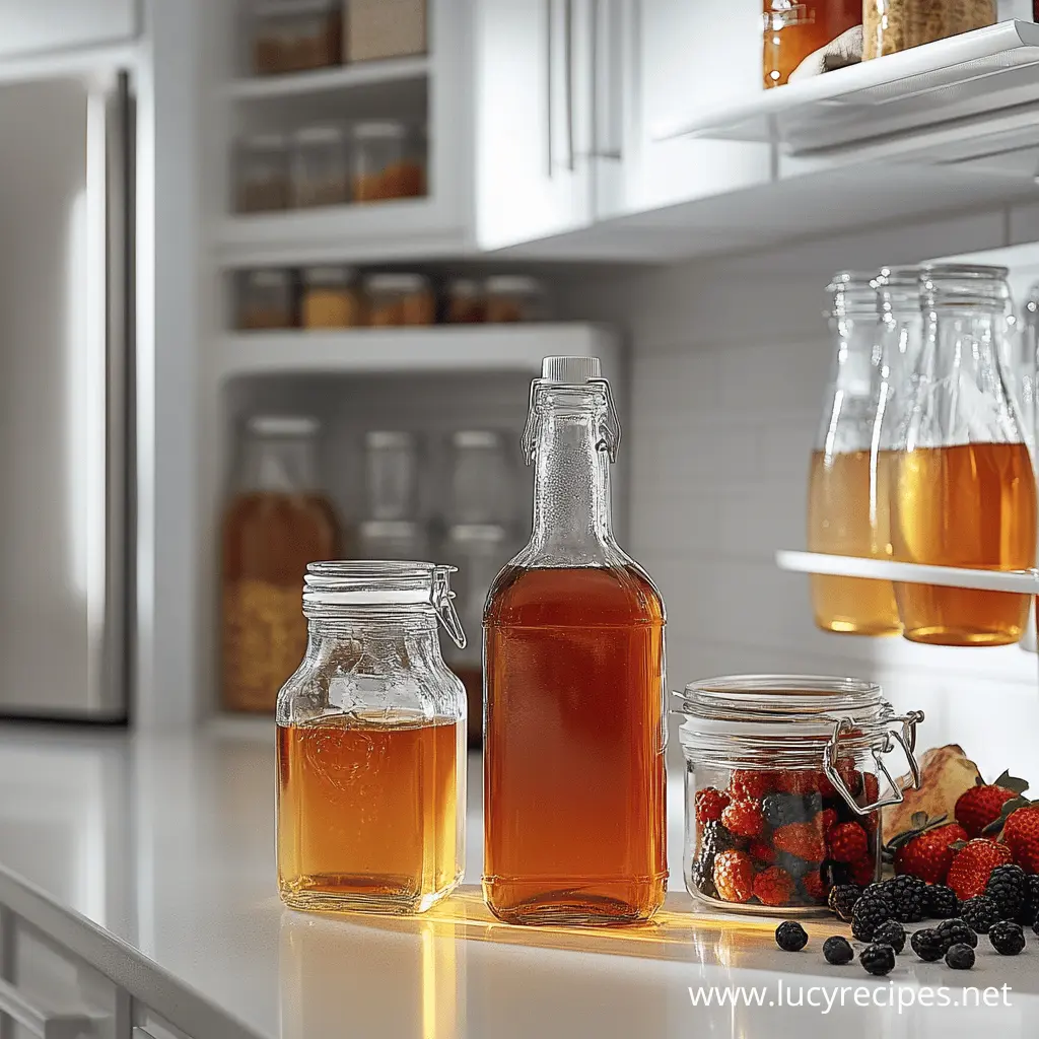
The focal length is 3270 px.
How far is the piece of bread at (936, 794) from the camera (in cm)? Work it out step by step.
Edges: (958, 745), (887, 845)
Real size: about 6.1 cm
Apparent size = sqrt((958 - 887)^2 + (845 - 745)^2) = 123 px
Distance from the camera = focal length * real size / apparent size = 3270 * 6.1 / 123 = 162.2 cm
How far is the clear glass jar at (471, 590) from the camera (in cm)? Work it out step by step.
Edges: (476, 523), (474, 746)
Real size: about 14.7 cm
Apparent size = sqrt((476 - 474)^2 + (746 - 523)^2) = 223 px
Distance from the camera = focal length * real size / apparent size = 3270 * 14.7 / 223 = 215.6 cm
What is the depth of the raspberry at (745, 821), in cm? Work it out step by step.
Edges: (720, 819), (763, 819)
Real size: about 2.0 cm
Apparent size = 763 - 720 = 43 px
Distance from the camera = focal length * real size / apparent size = 3270 * 2.0 / 43 = 152.1 cm
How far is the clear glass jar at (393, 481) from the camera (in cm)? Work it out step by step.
Edges: (390, 430), (390, 521)
Real size: about 6.0 cm
Apparent size = 521 - 430 = 91 px
Distance from the camera = focal length * real size / apparent size = 3270 * 6.0 / 91 = 215.6 cm
